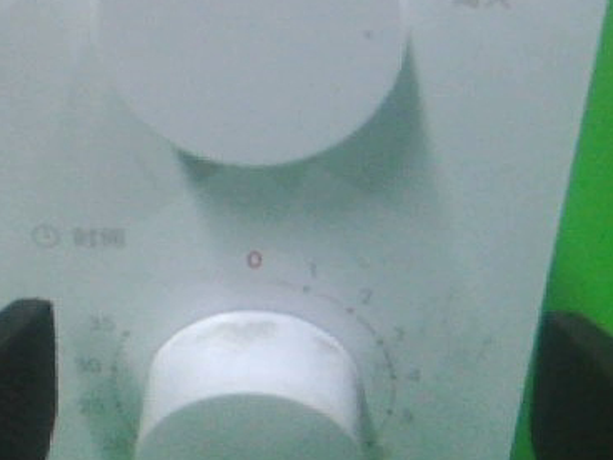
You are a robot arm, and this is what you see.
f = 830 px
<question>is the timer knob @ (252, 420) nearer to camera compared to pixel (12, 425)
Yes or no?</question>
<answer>no</answer>
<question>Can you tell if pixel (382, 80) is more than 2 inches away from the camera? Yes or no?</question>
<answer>yes</answer>
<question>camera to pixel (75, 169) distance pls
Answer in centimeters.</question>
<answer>12.1 centimeters</answer>
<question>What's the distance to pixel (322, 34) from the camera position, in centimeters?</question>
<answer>9.4 centimeters</answer>
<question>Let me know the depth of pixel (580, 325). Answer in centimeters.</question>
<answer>11.6 centimeters</answer>
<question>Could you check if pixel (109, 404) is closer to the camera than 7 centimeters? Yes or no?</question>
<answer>no</answer>
